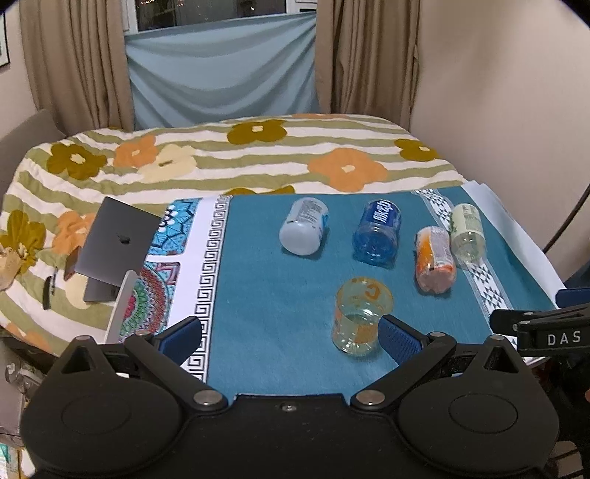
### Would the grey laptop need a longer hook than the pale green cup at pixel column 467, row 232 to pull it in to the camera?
yes

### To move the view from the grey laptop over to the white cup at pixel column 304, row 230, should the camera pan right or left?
right

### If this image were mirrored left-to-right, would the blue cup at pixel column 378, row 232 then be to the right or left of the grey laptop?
left

